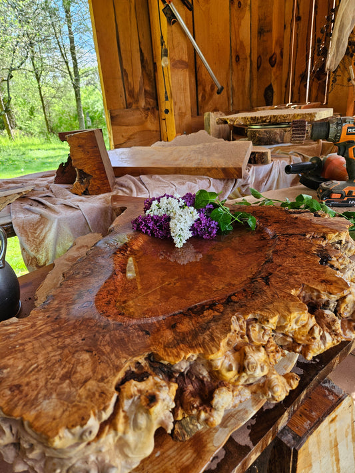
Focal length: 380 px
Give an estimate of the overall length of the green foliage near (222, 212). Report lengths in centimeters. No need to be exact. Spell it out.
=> Eighteen centimetres
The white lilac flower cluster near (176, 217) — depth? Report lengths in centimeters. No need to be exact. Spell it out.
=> Ninety-eight centimetres
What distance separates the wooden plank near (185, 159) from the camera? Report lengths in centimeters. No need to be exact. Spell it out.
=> One hundred eighty-three centimetres
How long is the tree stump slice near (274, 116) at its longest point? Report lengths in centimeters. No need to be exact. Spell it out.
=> Sixty-one centimetres
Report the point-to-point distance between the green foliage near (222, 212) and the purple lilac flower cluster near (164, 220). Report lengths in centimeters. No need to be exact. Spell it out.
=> Sixteen centimetres
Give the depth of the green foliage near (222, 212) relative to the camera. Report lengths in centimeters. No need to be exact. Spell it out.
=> One hundred two centimetres
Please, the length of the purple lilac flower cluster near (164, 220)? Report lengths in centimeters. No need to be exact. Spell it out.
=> Twenty-three centimetres
